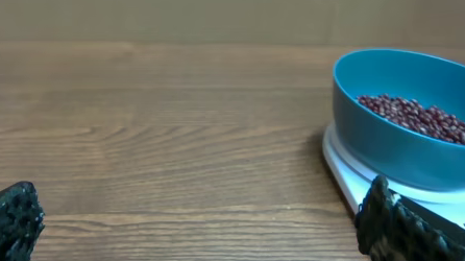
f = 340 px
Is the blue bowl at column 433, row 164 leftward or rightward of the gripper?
right

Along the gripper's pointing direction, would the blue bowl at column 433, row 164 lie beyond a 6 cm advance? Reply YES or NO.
YES

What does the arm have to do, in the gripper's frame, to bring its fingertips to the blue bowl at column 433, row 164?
17.2 cm to the right, 9.6 cm down and 13.0 cm forward

